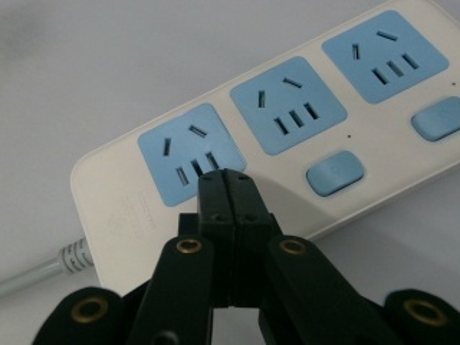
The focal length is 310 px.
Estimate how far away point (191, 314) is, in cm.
5.1
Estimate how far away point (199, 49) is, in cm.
17.3
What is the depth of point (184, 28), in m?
0.18
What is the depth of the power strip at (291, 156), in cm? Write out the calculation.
True span ~ 6.9 cm
Edges: (249, 72), (328, 230)
Span in the image = sqrt((328 - 249)**2 + (230 - 72)**2) = 177 px
Distance from the camera = focal length * true span / span in the image = 310 * 6.9 / 177 = 12.1 cm
